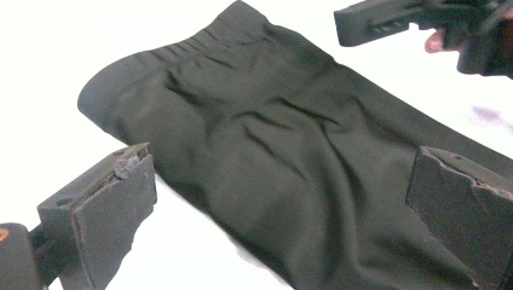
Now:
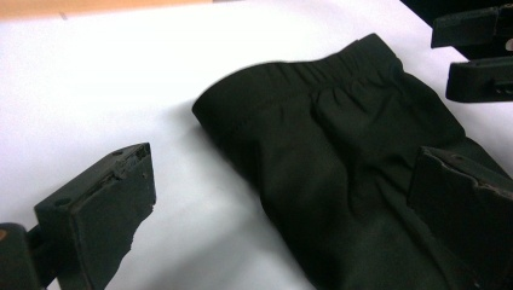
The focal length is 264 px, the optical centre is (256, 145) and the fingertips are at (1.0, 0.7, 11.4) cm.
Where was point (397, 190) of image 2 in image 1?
[268, 124]
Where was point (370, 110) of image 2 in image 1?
[240, 65]
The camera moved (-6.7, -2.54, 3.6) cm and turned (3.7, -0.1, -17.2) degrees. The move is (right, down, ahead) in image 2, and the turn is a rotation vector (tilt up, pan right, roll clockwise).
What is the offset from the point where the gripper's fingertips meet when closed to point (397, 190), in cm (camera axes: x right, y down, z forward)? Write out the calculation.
Same point in image 1: (268, 124)
Lens distortion: small
Corrected for the turn = (268, 124) rotated by (-3.7, 0.1, 17.2) degrees = (272, 145)
Disparity in x = 272 − 397 = -125 px
Pixels from centre = 272 − 256 = 16 px
Depth = (focal length × move right − pixels from centre × move ahead) / disparity = (264 × (-6.7) − 16 × 3.6) / (-125) = (-1768.8 − 57.6) / (-125) = -1826.4 / (-125) = 14.6 cm
Right of the camera = (x − centre x) × depth / focal length = (397 − 256) × 14.6 / 264 = 7.8 cm
Down from the camera = (y − centre y) × depth / focal length = (190 − 145) × 14.6 / 264 = 2.5 cm
From the fingertips = (right, down, depth) − fingertips = (7.8, 2.5, 14.6) − (1.0, 0.7, 11.4) = (6.8, 1.8, 3.2) cm
Would the fingertips close on that exact spot? no
